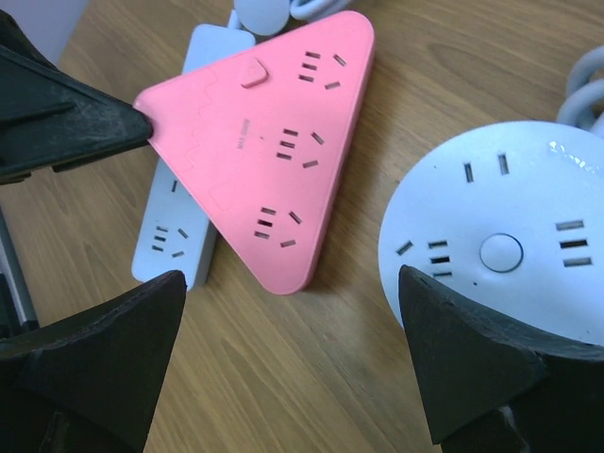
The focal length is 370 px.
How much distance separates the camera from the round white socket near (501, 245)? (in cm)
Its depth is about 13.6 centimeters.
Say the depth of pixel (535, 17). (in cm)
I'd estimate 17.2 centimeters.
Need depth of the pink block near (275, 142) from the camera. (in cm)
19.1 centimeters, roughly.
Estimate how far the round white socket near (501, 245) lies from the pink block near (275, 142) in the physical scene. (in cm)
approx 11.5 centimeters
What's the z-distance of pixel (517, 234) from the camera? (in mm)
134 millimeters from the camera.
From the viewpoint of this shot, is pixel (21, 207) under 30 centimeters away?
No
